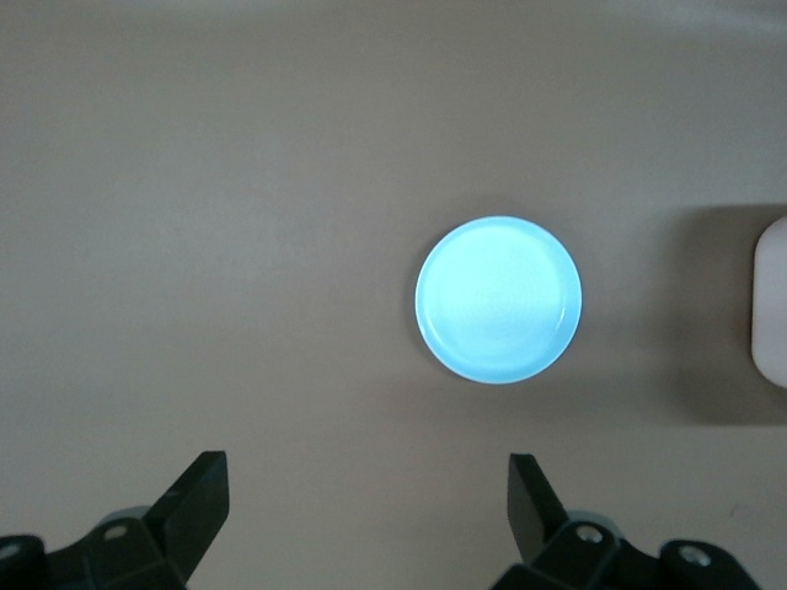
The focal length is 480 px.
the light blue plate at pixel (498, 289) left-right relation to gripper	right
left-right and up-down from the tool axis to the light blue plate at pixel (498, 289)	right: 13 centimeters, up: 4 centimeters
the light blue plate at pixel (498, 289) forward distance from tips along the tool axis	39 centimeters
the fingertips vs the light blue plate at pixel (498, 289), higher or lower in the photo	lower
